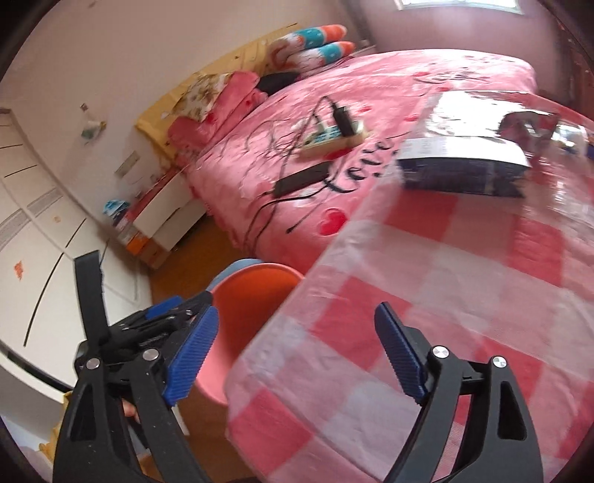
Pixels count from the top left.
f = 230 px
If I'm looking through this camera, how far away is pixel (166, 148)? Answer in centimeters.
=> 147.6 cm
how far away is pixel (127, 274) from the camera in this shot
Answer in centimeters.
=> 140.9 cm
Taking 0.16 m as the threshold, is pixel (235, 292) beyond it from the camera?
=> yes
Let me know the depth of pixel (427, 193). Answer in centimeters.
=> 18.8 cm
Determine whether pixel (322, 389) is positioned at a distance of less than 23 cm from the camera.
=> yes
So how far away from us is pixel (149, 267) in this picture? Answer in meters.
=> 1.722 m
